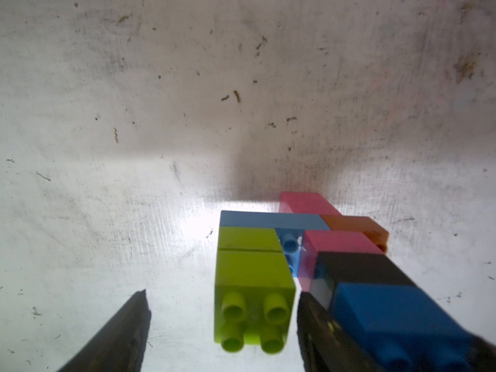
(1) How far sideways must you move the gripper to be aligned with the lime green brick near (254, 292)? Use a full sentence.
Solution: In the left-right direction, the lime green brick near (254, 292) is displaced from the claw by 0.5 inches to the right.
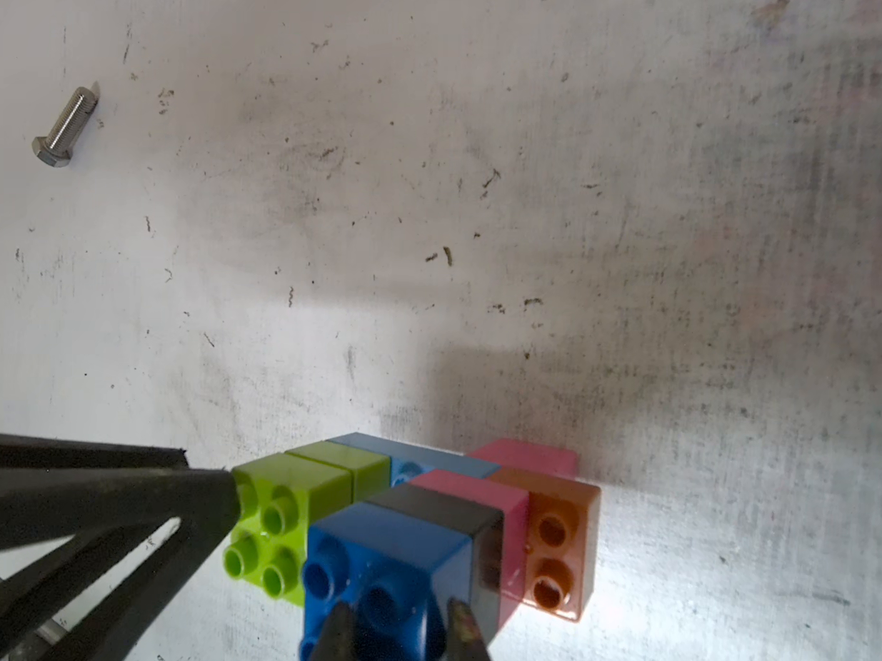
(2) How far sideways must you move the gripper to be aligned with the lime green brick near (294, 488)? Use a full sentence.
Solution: In the left-right direction, the lime green brick near (294, 488) is displaced from the claw by 1.4 inches to the left.
